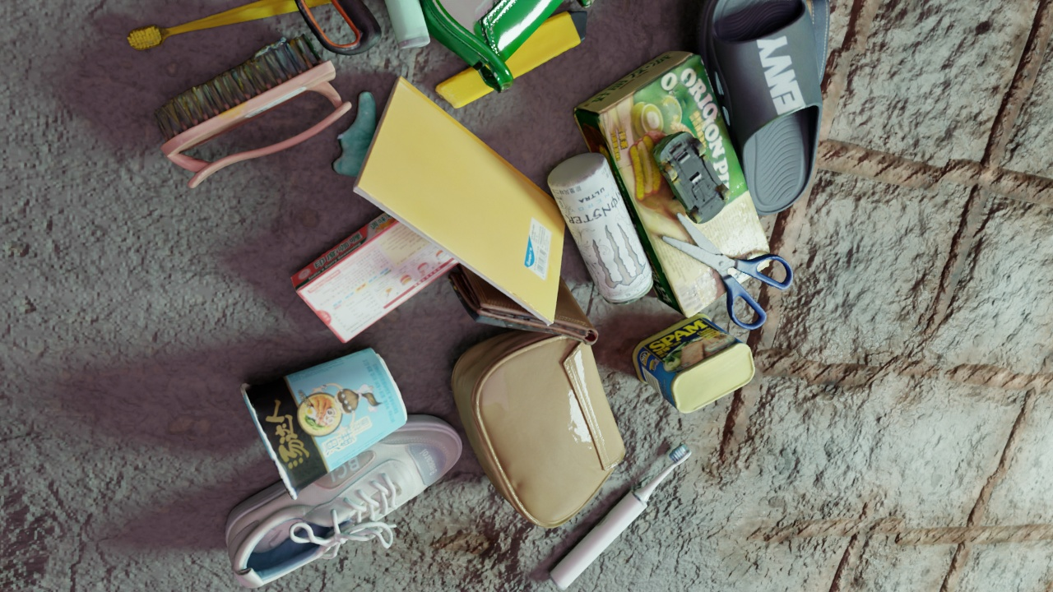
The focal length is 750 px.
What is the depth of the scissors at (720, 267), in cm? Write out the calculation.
Edge pixels: (677, 213), (787, 289)
Real size across the line of sight ≈ 13.3 cm
Size in pixels = √((787 - 677)² + (289 - 213)²) = 134 px
Depth = focal length × real size / size in pixels = 750 × 13.3 / 134 = 74.4 cm
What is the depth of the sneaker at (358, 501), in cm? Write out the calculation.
Edge pixels: (231, 565), (462, 449)
Real size across the line of sight ≈ 24.6 cm
Size in pixels = √((462 - 231)² + (565 - 449)²) = 258 px
Depth = focal length × real size / size in pixels = 750 × 24.6 / 258 = 71.5 cm
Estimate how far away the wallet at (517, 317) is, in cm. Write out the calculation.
Edge pixels: (448, 274), (597, 338)
Real size across the line of sight ≈ 15.1 cm
Size in pixels = √((597 - 448)² + (338 - 274)²) = 162 px
Depth = focal length × real size / size in pixels = 750 × 15.1 / 162 = 69.9 cm
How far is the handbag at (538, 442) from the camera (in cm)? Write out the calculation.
Edge pixels: (505, 332), (569, 520)
Real size across the line of sight ≈ 20.0 cm
Size in pixels = √((569 - 505)² + (520 - 332)²) = 199 px
Depth = focal length × real size / size in pixels = 750 × 20.0 / 199 = 75.4 cm
